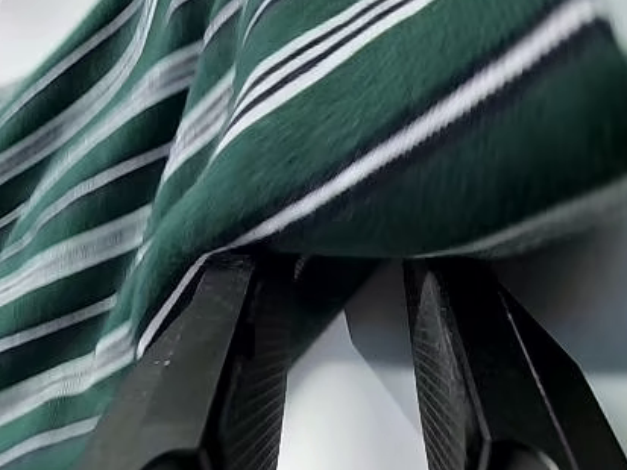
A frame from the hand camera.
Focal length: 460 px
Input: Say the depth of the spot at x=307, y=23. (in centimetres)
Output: Approximately 8.7cm.
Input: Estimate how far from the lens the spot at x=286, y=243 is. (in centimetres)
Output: It's roughly 7.1cm from the lens.
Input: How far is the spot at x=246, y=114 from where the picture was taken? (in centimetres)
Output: Close to 8.3cm.
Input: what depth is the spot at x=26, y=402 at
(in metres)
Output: Its depth is about 0.159m.
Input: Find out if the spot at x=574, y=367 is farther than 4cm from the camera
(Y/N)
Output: Y
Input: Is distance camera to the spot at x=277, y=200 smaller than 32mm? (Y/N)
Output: N
